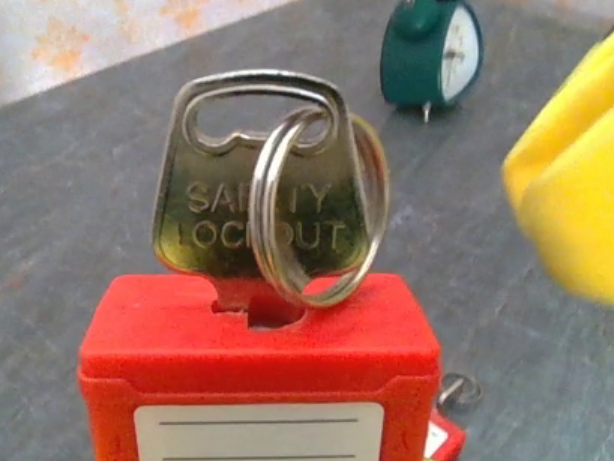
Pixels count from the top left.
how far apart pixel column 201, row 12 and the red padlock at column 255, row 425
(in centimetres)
That's roughly 67cm.

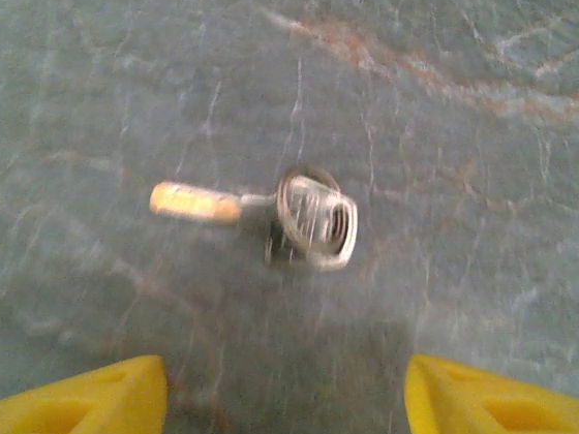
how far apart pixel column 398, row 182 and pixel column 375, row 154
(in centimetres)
That's roughly 1cm.

